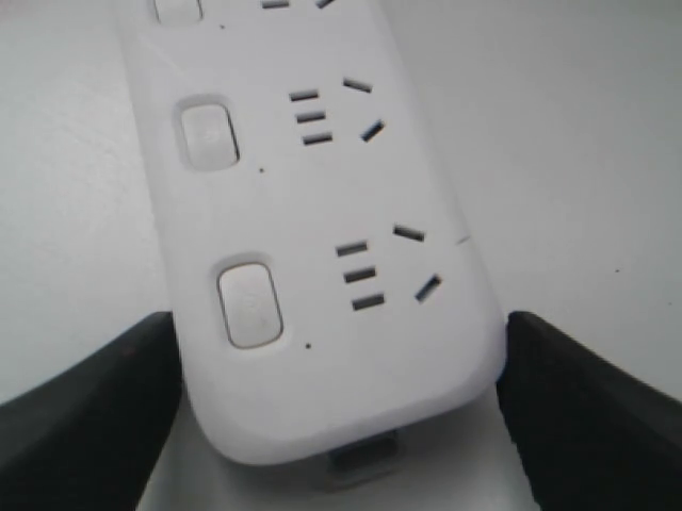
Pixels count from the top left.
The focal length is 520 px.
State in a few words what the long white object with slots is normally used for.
Powering several electrical devices
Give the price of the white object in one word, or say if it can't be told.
Unknown
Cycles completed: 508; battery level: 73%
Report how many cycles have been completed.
508 cycles have been completed.
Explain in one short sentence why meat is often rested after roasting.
Resting helps the meat keep its juices when it is cut.
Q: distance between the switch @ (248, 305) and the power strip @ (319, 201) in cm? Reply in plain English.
The actual distance between the switch @ (248, 305) and the power strip @ (319, 201) is close to 2.5 centimeters.
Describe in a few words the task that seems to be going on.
Gripping or handling a power strip
